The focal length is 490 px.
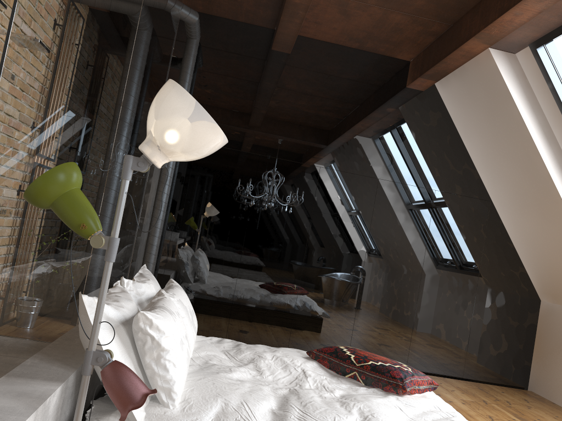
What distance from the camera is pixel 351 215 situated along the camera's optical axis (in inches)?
207

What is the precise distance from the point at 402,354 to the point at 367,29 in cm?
343

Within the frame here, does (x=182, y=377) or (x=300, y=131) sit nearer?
(x=182, y=377)

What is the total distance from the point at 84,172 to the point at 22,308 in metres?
0.72

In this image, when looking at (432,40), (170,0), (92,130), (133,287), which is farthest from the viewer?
(432,40)

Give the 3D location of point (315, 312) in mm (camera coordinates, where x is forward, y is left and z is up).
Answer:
(5176, -371, -1083)

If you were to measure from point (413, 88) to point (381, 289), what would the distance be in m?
2.24

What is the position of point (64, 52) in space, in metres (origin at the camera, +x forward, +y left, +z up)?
(1.76, 0.78, 0.57)

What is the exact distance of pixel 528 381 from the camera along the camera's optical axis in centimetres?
546

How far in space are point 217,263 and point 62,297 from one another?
110 inches

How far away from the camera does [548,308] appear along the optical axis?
537cm

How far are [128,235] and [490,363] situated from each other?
416cm

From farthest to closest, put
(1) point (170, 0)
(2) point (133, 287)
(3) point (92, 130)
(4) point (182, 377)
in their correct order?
(1) point (170, 0) → (2) point (133, 287) → (3) point (92, 130) → (4) point (182, 377)

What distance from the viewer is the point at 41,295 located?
78.8 inches

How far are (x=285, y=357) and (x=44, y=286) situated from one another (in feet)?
5.23

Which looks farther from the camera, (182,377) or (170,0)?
(170,0)

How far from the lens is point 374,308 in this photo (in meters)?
5.26

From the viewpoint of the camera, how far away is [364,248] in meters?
5.27

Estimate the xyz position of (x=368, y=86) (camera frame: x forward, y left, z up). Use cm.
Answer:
(534, -96, 136)

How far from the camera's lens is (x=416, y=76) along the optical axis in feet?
16.9

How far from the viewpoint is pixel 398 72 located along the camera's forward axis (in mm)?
5392

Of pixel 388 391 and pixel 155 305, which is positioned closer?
pixel 155 305

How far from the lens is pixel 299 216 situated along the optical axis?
5.19m
